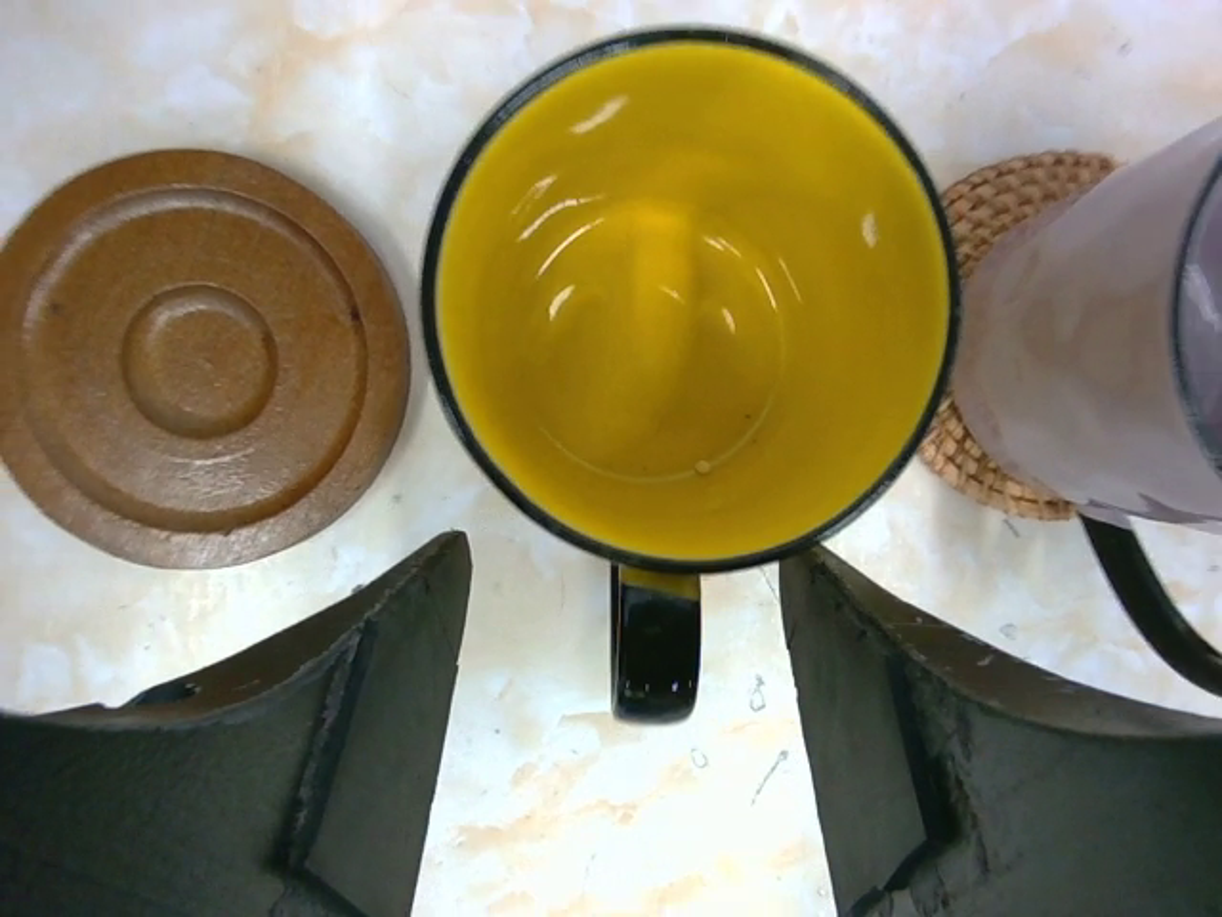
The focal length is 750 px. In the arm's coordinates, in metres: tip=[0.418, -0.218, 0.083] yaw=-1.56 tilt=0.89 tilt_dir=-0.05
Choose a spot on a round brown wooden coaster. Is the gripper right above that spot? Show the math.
Round brown wooden coaster: at (205, 335)
Going straight down, the gripper lands at: (625, 555)
Gap right in the picture: about -0.108 m
Gap up in the picture: about 0.053 m
Picture right, in the arm's axes = (cos(yaw), sin(yaw)) = (cos(-1.56), sin(-1.56)) = (0.011, -1.000)
Picture up, in the arm's axes = (-sin(yaw), cos(yaw)) = (1.000, 0.011)
Move = gap right * picture right + gap up * picture up = -0.108 * (0.011, -1.000) + 0.053 * (1.000, 0.011) = (0.052, 0.109) m
Target = tip + move = (0.418, -0.218) + (0.052, 0.109) = (0.470, -0.109) m
Length of the move = sqrt(0.052^2 + 0.109^2) = 0.121 m
Lined up (within 0.02 m)? 0.121 >= 0.02, so no
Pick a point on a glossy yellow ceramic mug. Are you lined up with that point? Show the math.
Glossy yellow ceramic mug: at (690, 297)
Going straight down, the gripper lands at: (625, 555)
Gap right in the picture: about 0.020 m
Gap up in the picture: about 0.063 m
Picture right, in the arm's axes = (cos(yaw), sin(yaw)) = (cos(-1.56), sin(-1.56)) = (0.011, -1.000)
Picture up, in the arm's axes = (-sin(yaw), cos(yaw)) = (1.000, 0.011)
Move = gap right * picture right + gap up * picture up = 0.020 * (0.011, -1.000) + 0.063 * (1.000, 0.011) = (0.063, -0.019) m
Target = tip + move = (0.418, -0.218) + (0.063, -0.019) = (0.481, -0.237) m
Length of the move = sqrt(0.063^2 + (-0.019)^2) = 0.066 m
Lined up (within 0.02 m)? 0.066 >= 0.02, so no
